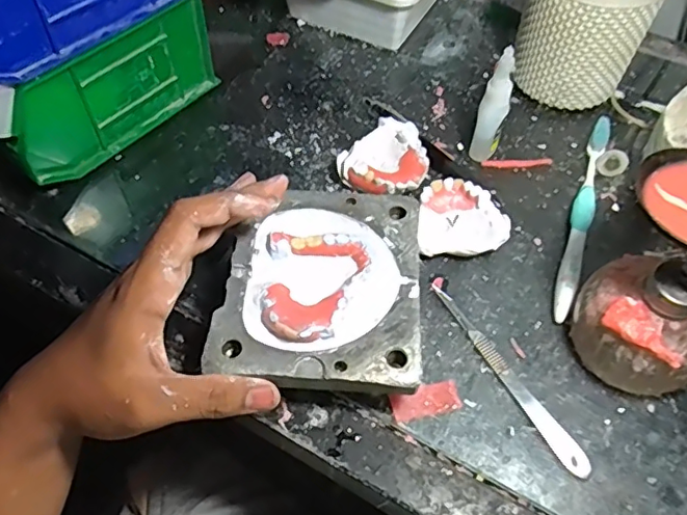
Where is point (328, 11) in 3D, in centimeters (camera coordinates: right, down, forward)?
(-1.3, -21.7, 51.4)

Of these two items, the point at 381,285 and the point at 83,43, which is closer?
the point at 381,285

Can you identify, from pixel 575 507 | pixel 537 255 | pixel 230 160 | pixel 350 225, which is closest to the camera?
pixel 575 507

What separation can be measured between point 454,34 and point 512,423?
0.359 metres

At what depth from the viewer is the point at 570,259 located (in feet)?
1.251

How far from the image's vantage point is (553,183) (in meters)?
0.433

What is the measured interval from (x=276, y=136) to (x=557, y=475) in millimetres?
305

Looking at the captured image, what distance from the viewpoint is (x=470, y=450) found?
32.3 cm

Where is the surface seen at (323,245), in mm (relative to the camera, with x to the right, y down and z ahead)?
(-12, -7, 352)

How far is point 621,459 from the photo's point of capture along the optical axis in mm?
320

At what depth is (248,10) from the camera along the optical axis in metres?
0.545

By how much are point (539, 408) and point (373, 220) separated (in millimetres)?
147

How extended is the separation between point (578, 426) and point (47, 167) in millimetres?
380

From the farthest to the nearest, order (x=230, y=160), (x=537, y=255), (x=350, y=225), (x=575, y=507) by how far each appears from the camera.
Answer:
(x=230, y=160)
(x=537, y=255)
(x=350, y=225)
(x=575, y=507)

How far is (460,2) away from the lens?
1.838ft

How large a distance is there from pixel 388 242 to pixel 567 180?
0.170 m

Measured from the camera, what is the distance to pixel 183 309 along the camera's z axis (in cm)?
37.0

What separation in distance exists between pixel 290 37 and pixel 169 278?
312mm

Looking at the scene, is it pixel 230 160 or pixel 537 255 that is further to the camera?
pixel 230 160

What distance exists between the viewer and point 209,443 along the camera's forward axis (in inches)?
18.82

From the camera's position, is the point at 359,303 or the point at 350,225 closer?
the point at 359,303

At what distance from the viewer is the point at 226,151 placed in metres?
0.448

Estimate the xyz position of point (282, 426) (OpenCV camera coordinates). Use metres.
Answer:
(-0.035, 0.096, 0.330)
